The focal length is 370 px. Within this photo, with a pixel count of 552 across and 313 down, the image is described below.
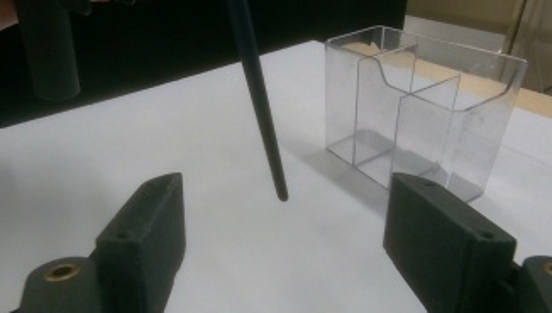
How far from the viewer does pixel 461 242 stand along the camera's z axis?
71 mm

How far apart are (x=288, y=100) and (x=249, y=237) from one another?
0.728 feet

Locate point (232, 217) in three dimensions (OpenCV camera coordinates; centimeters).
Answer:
(-3.4, 4.7, 28.1)

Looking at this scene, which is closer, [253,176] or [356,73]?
[356,73]

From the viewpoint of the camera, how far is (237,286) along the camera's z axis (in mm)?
227

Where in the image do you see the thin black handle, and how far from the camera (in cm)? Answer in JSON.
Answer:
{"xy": [259, 98], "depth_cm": 15.2}

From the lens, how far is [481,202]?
0.917 feet

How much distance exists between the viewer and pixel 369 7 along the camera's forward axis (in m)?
1.401

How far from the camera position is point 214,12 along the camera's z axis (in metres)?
1.059

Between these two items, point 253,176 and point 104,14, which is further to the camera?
point 104,14

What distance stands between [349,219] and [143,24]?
0.908 meters

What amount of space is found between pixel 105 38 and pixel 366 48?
848 mm

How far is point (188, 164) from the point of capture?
34.5 cm

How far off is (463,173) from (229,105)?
0.270 meters

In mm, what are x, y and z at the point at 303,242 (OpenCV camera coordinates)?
(19, 60, 255)

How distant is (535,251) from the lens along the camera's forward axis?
239 millimetres

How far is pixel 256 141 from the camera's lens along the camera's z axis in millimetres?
372

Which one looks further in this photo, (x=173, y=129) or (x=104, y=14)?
(x=104, y=14)
